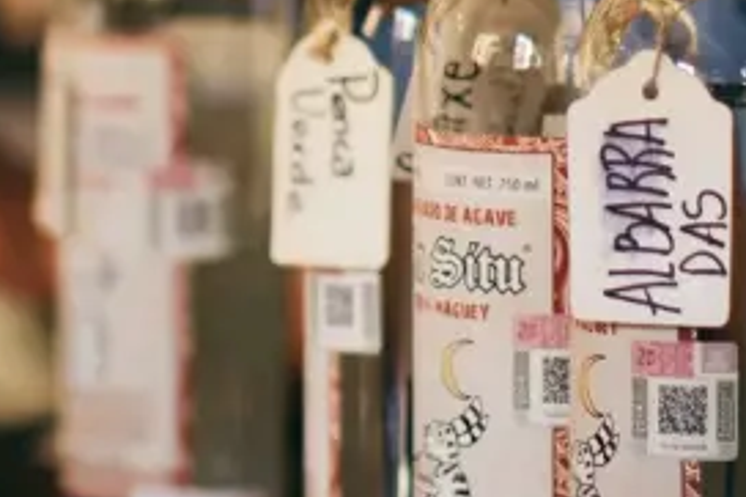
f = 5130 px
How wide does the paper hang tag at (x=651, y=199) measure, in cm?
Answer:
about 4.2 cm
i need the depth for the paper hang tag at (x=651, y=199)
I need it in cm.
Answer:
about 132.3 cm
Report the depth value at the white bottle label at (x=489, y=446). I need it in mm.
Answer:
about 1394 mm
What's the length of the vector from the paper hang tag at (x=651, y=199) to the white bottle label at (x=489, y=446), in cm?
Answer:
about 10.3 cm
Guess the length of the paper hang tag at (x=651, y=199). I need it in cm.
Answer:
about 7.1 cm
